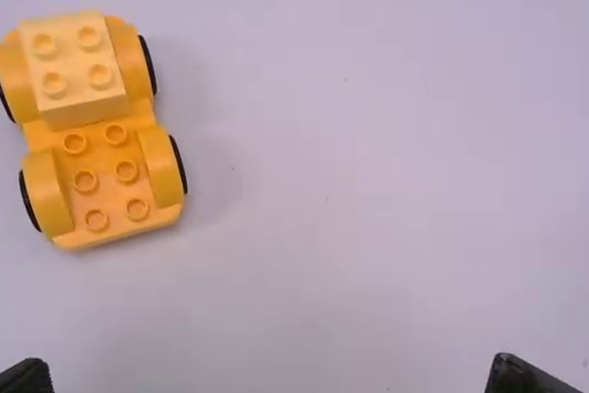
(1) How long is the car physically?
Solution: Roughly 3.4 inches at its longest.
